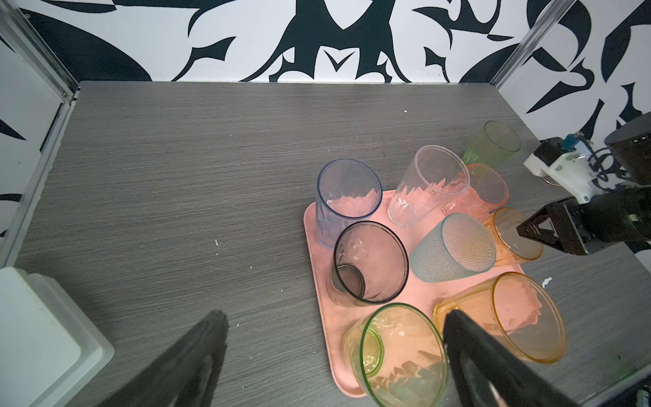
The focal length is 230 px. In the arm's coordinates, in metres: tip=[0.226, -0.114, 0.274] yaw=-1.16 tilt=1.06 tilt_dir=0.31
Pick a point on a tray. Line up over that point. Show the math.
Tray: pixel (421, 294)
Going straight down, the gripper lands at: (298, 347)
Error right in the image: about 0.197 m
Error up in the image: about 0.069 m
Image right, in the arm's axes = (cos(yaw), sin(yaw)) = (cos(-1.16), sin(-1.16)) = (0.399, -0.917)
Image up, in the arm's axes = (-sin(yaw), cos(yaw)) = (0.917, 0.399)
Move = error right * image right + error up * image up = 0.197 * (0.399, -0.917) + 0.069 * (0.917, 0.399) = (0.142, -0.153) m
New position = tip + move = (0.226, -0.114) + (0.142, -0.153) = (0.368, -0.267) m
Distance to move = sqrt(0.142^2 + (-0.153)^2) = 0.209 m
Lined up to begin with (within 0.02 m)? 0.209 >= 0.02, so no
